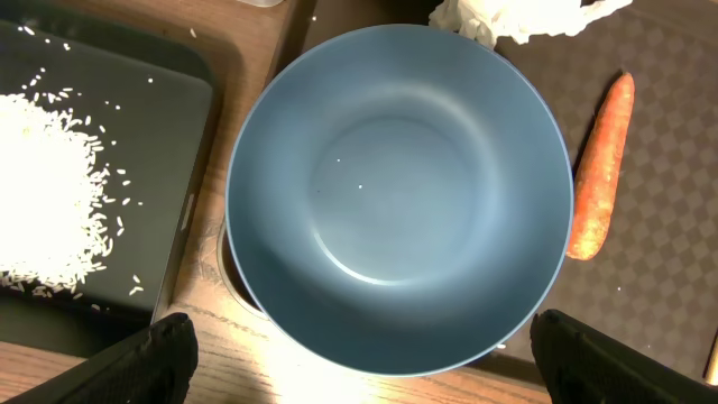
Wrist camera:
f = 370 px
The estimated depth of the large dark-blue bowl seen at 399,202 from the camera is 25.3 cm.
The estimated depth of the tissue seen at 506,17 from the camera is 24.1 cm.
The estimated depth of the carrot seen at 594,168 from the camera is 24.5 cm.
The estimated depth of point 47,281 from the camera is 23.3 cm.
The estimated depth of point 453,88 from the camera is 23.5 cm.
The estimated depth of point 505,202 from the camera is 24.6 cm.
